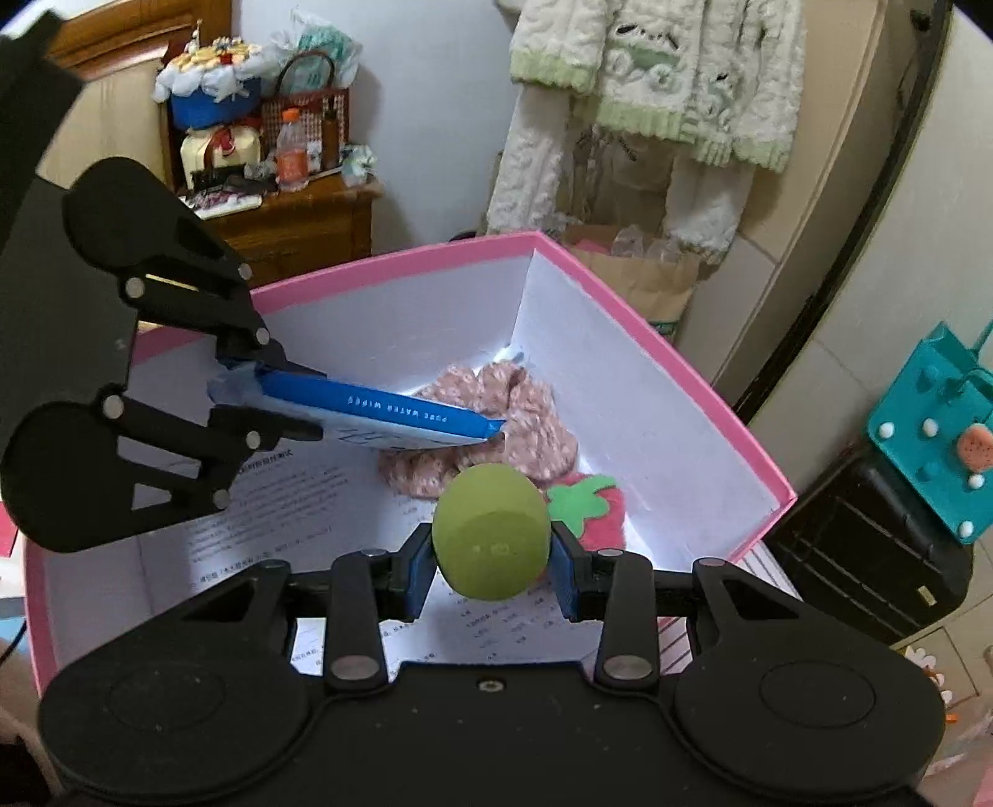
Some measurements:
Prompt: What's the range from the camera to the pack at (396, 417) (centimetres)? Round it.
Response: 19 cm.

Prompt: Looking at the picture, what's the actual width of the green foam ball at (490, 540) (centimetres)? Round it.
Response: 3 cm.

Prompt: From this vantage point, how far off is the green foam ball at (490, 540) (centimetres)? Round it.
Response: 13 cm.

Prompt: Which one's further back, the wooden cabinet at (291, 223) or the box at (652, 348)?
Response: The wooden cabinet.

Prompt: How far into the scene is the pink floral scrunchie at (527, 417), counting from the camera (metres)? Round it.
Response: 0.25 m.

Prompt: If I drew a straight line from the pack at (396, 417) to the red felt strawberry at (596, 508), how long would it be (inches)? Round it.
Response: 4 in.

